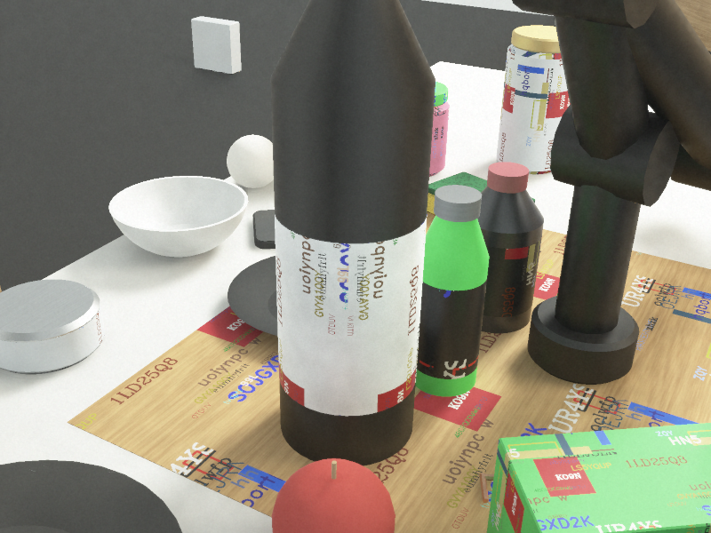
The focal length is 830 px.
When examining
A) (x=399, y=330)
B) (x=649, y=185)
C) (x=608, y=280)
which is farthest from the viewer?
(x=608, y=280)

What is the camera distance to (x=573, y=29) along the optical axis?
0.45m

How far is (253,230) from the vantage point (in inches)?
31.23

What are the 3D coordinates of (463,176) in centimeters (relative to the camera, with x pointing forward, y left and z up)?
(86.8, -11.3, 9.4)

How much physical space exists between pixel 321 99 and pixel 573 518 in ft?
0.76

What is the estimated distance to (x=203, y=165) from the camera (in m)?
2.73

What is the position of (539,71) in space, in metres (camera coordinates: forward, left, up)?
(0.892, -0.197, 0.209)

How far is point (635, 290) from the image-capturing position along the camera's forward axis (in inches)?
28.34

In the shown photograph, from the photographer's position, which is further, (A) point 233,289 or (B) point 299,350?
(A) point 233,289

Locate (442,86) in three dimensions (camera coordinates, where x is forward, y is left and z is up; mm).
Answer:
(916, -95, 198)

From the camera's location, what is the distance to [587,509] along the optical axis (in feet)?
1.26

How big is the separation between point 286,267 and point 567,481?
18.8cm

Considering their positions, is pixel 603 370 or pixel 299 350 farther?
pixel 603 370

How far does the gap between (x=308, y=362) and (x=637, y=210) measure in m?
0.24

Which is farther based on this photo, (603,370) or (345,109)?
(603,370)

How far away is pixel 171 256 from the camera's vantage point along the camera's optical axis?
746mm

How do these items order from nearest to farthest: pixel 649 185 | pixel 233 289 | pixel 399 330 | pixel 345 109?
pixel 345 109 → pixel 399 330 → pixel 649 185 → pixel 233 289

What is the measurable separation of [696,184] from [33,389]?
48.4 cm

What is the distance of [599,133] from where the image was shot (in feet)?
1.66

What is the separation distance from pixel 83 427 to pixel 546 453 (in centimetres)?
30.2

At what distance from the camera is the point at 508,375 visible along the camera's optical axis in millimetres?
605

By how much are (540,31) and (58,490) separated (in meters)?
0.69

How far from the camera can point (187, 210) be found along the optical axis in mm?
814
